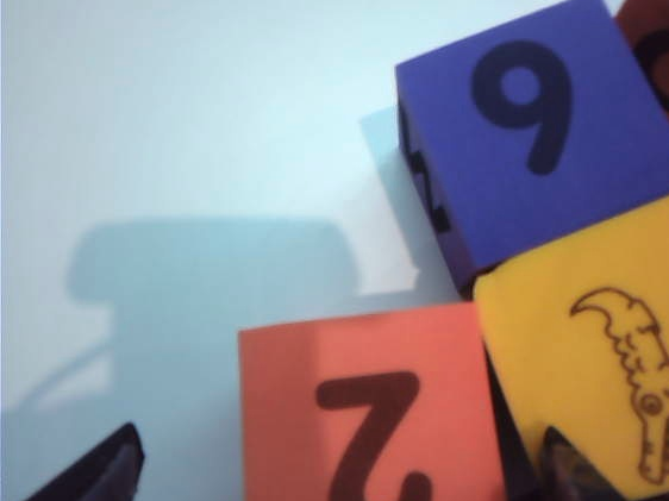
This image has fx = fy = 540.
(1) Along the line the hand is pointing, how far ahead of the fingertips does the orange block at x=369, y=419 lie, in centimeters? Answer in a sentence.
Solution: The gripper's remaining advance to be level with the orange block at x=369, y=419 is 1 cm.
